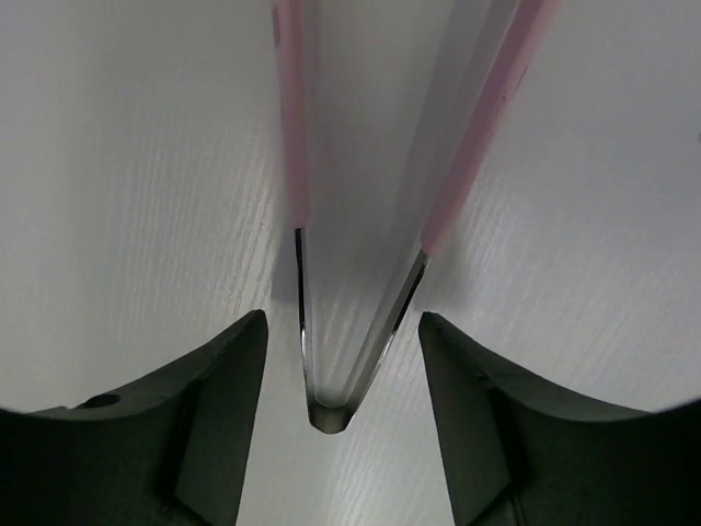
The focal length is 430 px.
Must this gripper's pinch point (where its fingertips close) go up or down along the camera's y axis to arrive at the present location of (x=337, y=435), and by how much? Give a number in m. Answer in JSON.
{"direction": "down", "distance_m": 0.053}

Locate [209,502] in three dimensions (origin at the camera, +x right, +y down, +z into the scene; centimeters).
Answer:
(-2.9, 4.8, 8.6)

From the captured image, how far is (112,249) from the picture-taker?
0.155m

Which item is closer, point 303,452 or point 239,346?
point 239,346

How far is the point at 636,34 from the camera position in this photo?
120 millimetres

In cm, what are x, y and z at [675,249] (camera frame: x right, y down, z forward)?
(10.9, -0.6, 14.2)

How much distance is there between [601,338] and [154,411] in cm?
15.3

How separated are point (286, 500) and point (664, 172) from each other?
201mm

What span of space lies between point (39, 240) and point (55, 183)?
0.079 feet

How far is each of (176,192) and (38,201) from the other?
0.051 m

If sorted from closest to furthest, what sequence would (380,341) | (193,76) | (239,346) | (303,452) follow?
(239,346)
(193,76)
(380,341)
(303,452)

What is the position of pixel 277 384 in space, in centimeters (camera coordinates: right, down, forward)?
(-3.0, 4.8, 17.4)

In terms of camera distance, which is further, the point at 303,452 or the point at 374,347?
the point at 303,452

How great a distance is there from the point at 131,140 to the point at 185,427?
0.106 metres

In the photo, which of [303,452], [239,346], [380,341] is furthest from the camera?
[303,452]

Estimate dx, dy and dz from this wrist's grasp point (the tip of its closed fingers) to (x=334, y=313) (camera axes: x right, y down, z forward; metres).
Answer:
(-0.005, -0.002, 0.011)

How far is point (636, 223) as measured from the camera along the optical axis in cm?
14.0

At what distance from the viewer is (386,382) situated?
0.170 meters

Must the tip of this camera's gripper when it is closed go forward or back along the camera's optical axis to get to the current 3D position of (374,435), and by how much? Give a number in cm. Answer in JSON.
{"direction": "forward", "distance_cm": 3.2}

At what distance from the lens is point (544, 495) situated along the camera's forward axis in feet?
0.207

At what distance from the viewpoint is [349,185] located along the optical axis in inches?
5.56

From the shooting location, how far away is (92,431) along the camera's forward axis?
4.6 centimetres

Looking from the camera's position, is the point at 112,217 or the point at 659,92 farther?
the point at 112,217

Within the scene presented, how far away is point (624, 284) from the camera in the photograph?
148mm

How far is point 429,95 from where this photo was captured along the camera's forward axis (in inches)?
5.09

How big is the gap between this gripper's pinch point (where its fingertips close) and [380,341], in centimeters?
2.1

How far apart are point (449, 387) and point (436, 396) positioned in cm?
1.6
